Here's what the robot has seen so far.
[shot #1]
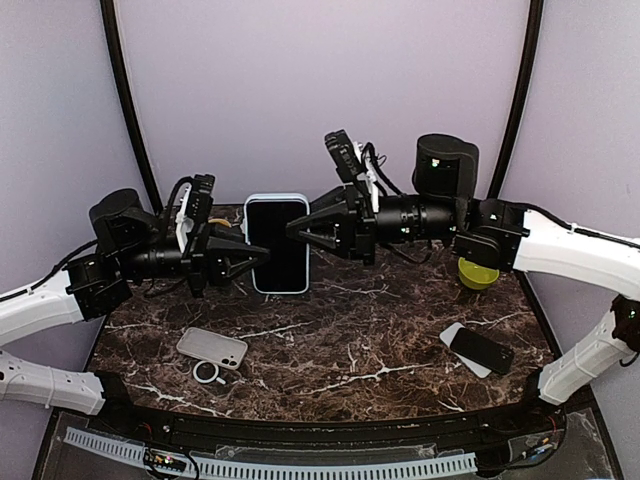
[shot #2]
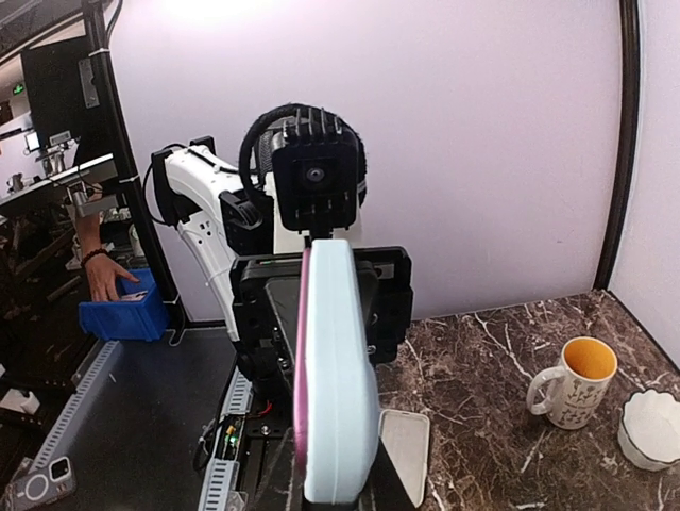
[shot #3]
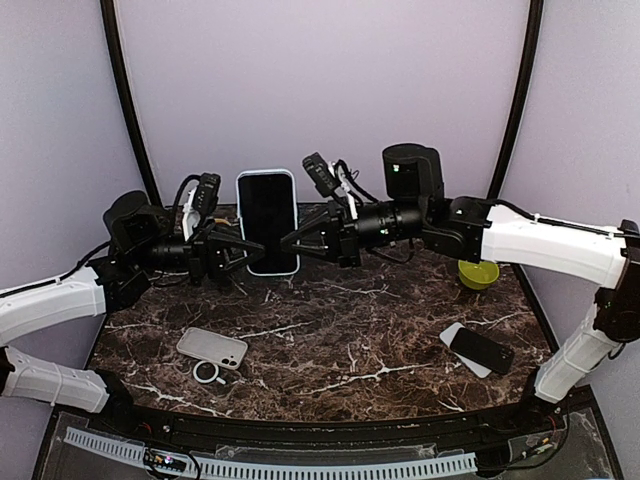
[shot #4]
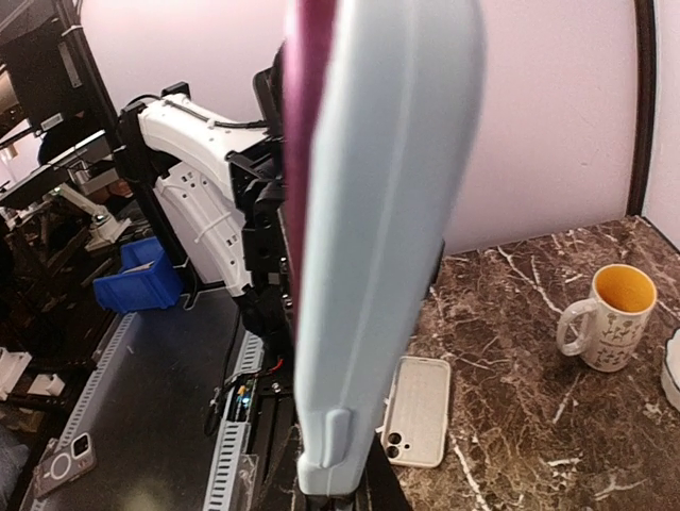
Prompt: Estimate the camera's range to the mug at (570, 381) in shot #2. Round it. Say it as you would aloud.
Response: thirty-nine centimetres

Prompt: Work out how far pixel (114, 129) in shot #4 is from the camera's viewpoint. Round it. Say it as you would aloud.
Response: fifty-seven centimetres

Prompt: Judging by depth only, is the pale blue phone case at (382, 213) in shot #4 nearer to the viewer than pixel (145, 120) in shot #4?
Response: yes

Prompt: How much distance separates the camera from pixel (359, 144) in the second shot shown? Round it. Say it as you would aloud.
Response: fifteen centimetres

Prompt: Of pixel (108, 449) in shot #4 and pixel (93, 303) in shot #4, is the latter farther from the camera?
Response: yes

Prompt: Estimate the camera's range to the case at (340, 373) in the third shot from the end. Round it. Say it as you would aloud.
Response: seven centimetres

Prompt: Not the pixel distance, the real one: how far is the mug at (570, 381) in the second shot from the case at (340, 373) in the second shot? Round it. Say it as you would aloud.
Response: forty-eight centimetres

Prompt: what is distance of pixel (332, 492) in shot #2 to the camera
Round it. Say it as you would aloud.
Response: six centimetres

